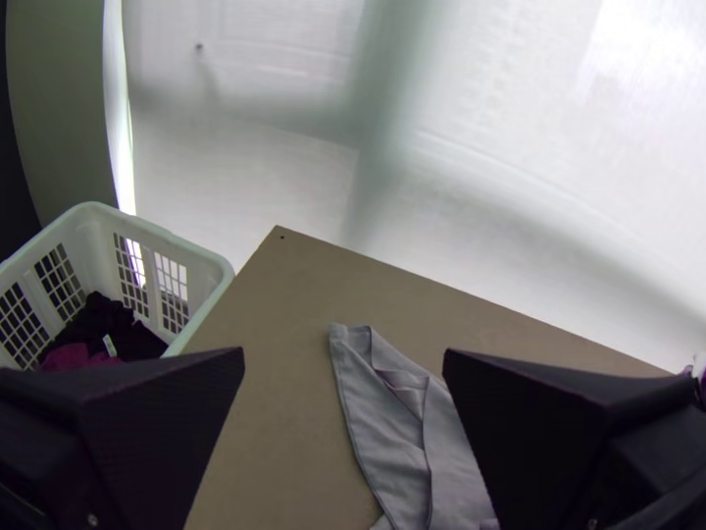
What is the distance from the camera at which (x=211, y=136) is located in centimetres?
54.0

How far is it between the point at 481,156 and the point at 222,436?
516 millimetres

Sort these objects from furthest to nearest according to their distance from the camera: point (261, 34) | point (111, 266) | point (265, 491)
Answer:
point (111, 266) → point (261, 34) → point (265, 491)

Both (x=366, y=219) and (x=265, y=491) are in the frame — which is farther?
(x=366, y=219)

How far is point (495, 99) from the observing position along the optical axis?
41.9 cm

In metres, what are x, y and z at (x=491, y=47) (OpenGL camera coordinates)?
(0.194, 0.301, -0.369)

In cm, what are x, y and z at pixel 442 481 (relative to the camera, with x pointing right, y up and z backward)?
(9.7, -22.7, -29.5)

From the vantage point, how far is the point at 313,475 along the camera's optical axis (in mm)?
290

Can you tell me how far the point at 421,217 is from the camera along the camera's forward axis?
0.577m

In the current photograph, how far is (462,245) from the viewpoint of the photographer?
23.24 inches

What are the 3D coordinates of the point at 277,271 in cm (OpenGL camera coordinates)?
(-11.1, -0.9, -48.9)

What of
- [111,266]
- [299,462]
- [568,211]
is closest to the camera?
[299,462]

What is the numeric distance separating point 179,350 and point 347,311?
22.8 cm

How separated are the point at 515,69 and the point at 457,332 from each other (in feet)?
1.297

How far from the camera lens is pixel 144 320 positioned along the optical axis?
2.048ft

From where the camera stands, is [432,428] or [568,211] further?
[568,211]

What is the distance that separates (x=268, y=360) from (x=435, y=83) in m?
0.436

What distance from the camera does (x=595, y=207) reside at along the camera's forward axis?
0.470m

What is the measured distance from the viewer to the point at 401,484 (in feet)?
0.954

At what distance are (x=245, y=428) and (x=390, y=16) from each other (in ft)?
1.777

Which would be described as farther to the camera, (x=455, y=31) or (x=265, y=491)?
(x=455, y=31)

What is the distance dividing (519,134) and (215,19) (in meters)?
0.505

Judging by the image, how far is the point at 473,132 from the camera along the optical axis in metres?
0.462
